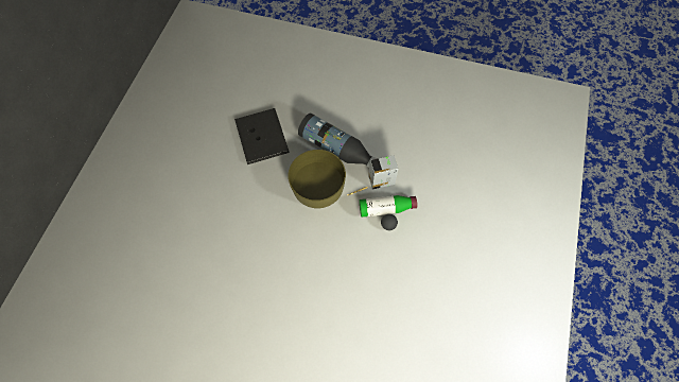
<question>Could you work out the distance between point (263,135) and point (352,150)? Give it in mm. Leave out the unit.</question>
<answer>247</answer>
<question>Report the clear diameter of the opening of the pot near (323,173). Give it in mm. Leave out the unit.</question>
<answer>134</answer>
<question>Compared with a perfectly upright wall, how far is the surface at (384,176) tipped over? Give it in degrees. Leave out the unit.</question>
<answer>1</answer>
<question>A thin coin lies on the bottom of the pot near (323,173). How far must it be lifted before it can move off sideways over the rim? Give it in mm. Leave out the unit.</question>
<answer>53</answer>
